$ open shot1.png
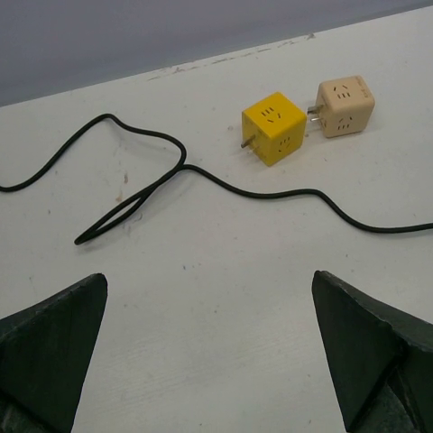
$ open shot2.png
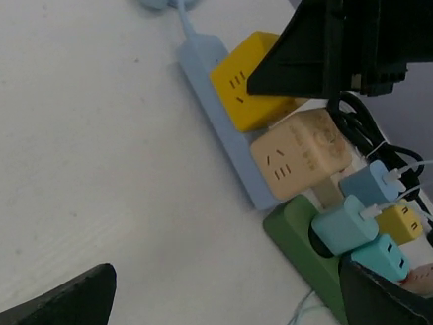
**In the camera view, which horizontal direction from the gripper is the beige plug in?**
right

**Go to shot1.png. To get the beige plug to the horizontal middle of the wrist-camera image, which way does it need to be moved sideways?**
left

